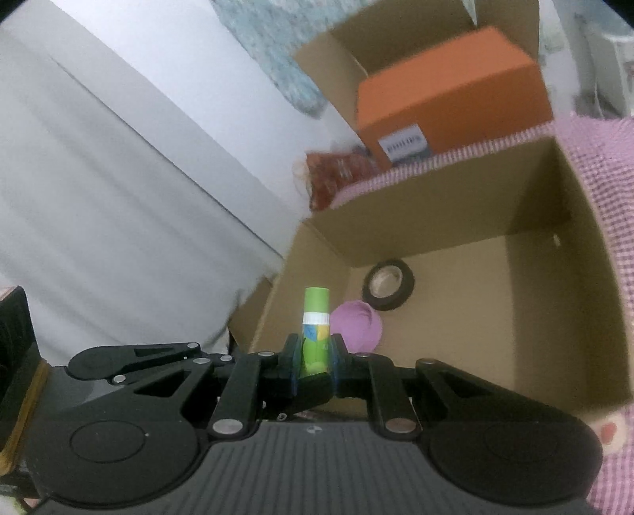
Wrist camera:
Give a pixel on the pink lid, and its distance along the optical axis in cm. (363, 323), 33.7 centimetres
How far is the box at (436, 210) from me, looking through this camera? 28.5 centimetres.
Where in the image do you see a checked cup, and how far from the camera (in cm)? I can't tell, because I don't see any checked cup.
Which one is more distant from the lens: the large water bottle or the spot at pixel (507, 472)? I don't see a large water bottle.
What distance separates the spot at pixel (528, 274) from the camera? 23.7 centimetres.
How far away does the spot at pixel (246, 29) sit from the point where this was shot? 96.7 centimetres.
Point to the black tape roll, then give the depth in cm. (388, 284), 34.7 centimetres
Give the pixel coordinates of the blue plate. I don't see any blue plate in this image.
